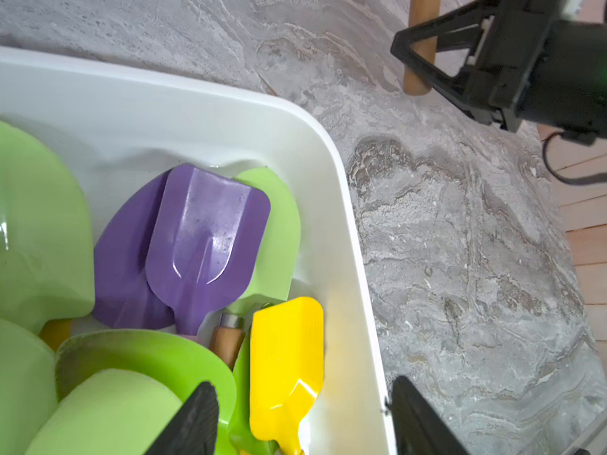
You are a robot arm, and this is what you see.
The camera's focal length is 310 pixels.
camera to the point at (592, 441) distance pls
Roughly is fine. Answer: It's about 47 cm away.
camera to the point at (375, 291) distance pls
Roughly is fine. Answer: It's about 31 cm away.
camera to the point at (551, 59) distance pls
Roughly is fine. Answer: It's about 17 cm away.
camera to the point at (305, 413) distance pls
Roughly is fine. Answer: It's about 23 cm away.
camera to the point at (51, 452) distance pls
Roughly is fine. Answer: It's about 13 cm away.
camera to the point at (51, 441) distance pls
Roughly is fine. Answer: It's about 13 cm away.
